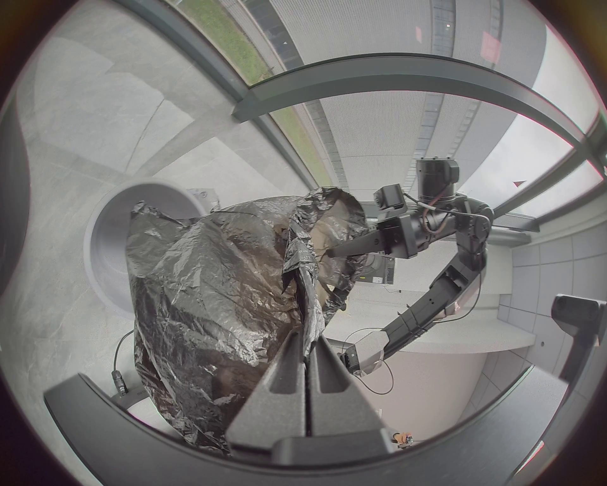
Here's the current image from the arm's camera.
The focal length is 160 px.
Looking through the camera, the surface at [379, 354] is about 36.7 cm away.
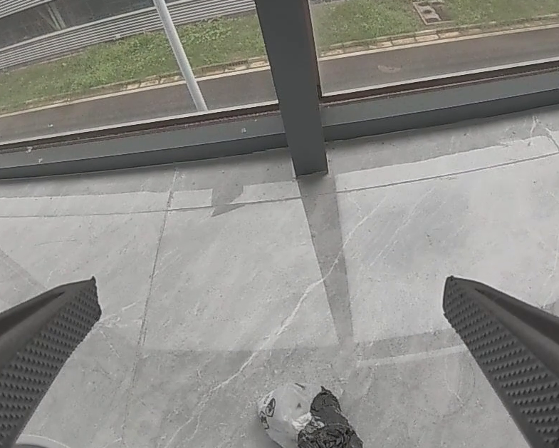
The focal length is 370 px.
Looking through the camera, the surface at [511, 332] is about 7.8 cm away.
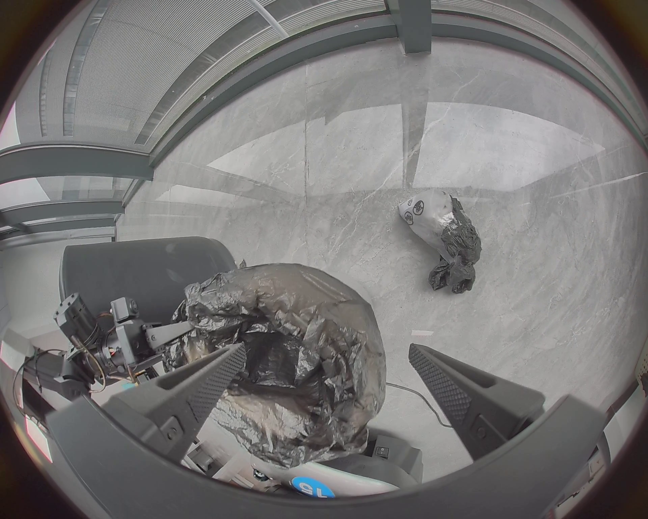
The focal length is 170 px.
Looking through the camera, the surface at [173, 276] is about 32.1 cm away.
